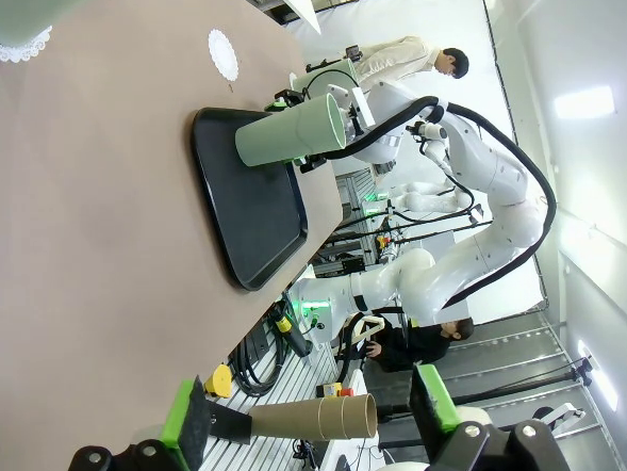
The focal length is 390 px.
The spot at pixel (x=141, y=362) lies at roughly 31 cm from the camera.
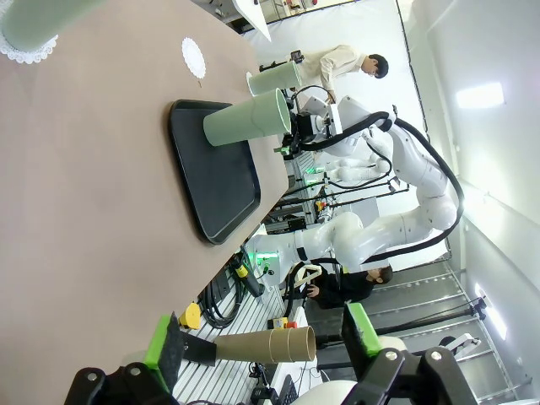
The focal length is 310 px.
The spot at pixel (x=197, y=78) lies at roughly 60 cm from the camera.
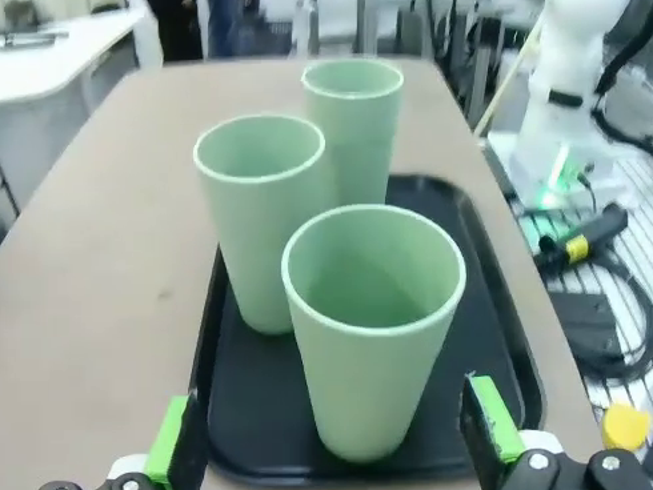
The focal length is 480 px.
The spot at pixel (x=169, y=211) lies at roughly 52 cm from the camera.
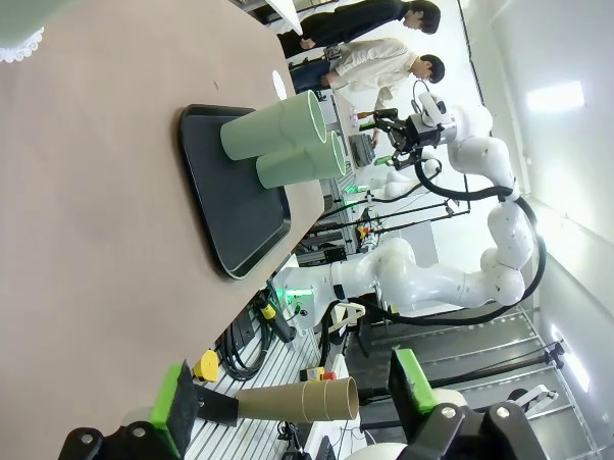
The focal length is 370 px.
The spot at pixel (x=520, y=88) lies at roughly 321 cm from the camera.
